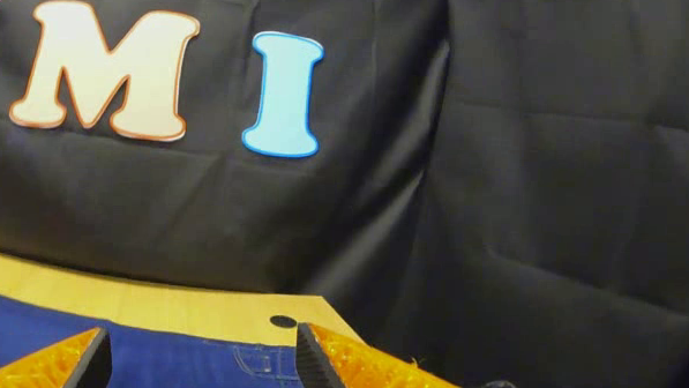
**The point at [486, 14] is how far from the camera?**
From where the picture was taken, the point at [486, 14] is about 89 centimeters away.

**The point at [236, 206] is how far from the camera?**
From where the picture was taken, the point at [236, 206] is about 70 centimeters away.

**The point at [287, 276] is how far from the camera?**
From where the picture was taken, the point at [287, 276] is about 84 centimeters away.

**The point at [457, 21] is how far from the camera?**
From where the picture was taken, the point at [457, 21] is about 96 centimeters away.

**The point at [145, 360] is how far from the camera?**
From where the picture was taken, the point at [145, 360] is about 42 centimeters away.

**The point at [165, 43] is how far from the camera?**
From where the picture was taken, the point at [165, 43] is about 58 centimeters away.

